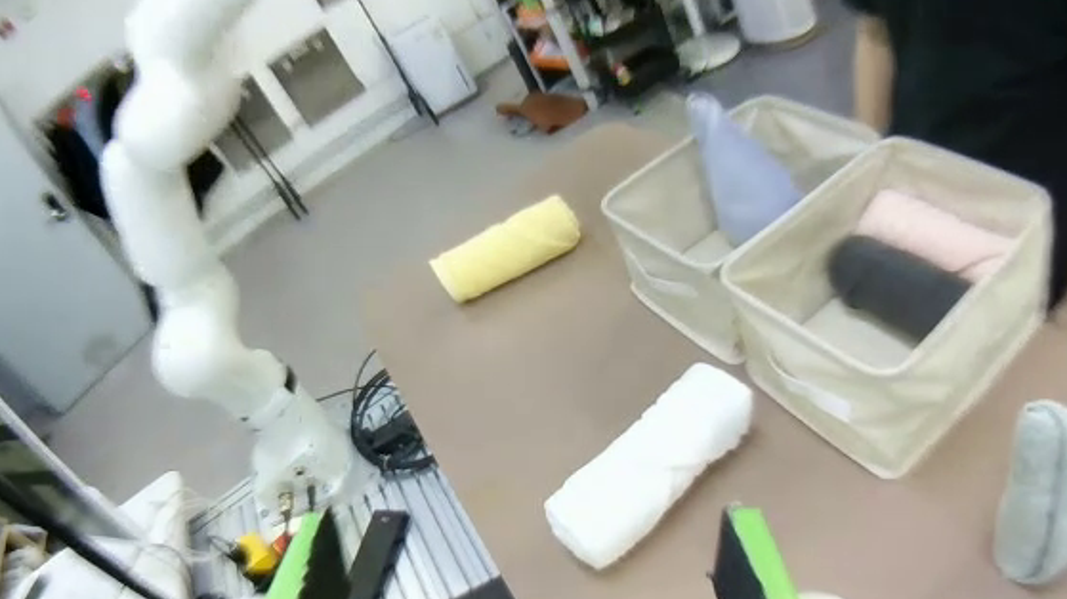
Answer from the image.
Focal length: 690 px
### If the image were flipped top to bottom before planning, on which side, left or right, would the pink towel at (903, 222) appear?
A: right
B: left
A

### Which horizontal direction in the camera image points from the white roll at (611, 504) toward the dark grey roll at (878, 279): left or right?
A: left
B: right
B

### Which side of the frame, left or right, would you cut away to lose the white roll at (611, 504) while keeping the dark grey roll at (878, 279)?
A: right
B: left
B

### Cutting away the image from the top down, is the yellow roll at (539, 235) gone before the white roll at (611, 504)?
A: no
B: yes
B

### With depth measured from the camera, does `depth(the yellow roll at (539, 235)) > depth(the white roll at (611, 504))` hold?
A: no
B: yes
B

